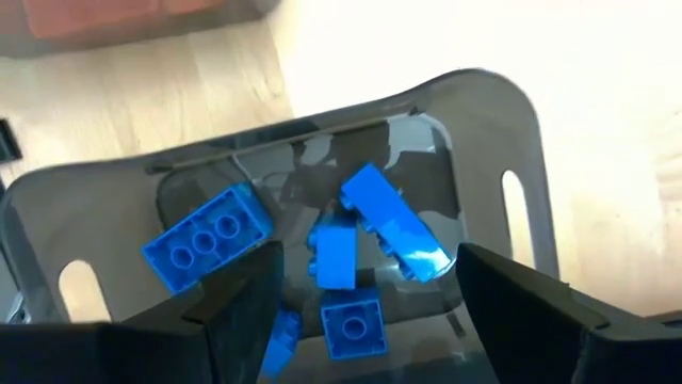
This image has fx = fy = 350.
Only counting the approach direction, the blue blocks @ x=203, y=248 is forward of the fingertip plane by 7 cm.
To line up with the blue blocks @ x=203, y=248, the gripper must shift left.
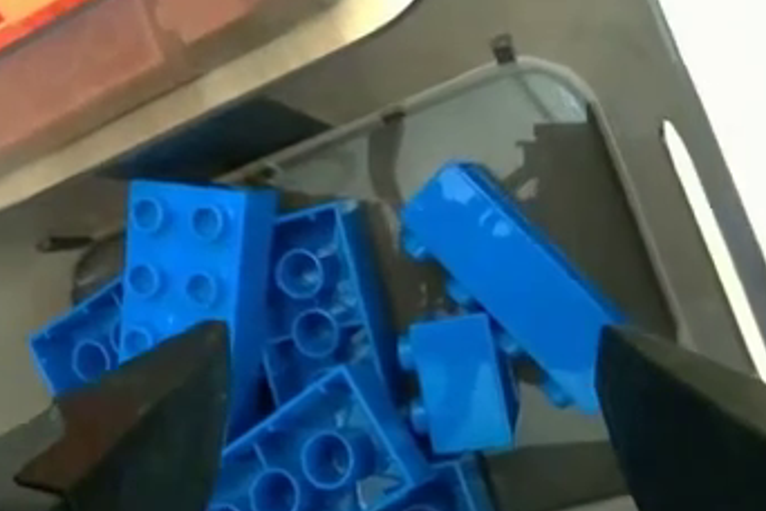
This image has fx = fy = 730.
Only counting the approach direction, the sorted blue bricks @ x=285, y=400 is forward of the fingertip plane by 7 cm.
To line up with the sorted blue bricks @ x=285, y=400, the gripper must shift left.
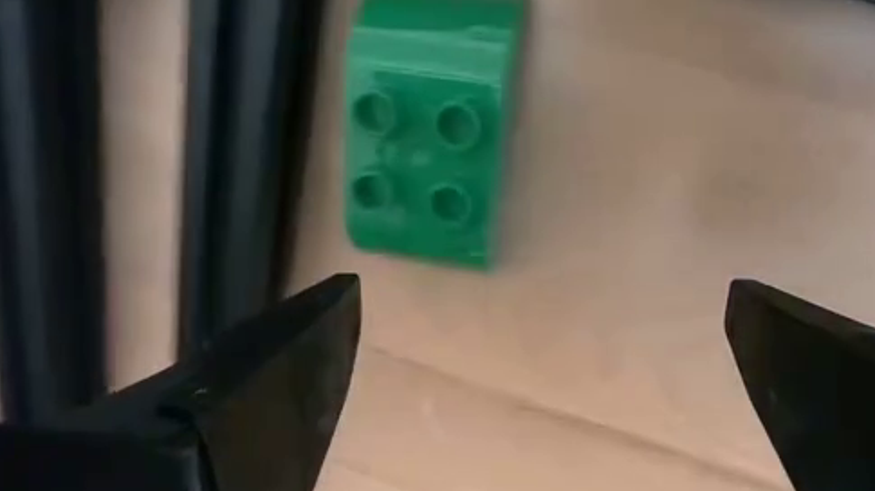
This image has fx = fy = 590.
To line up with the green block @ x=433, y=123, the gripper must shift left.
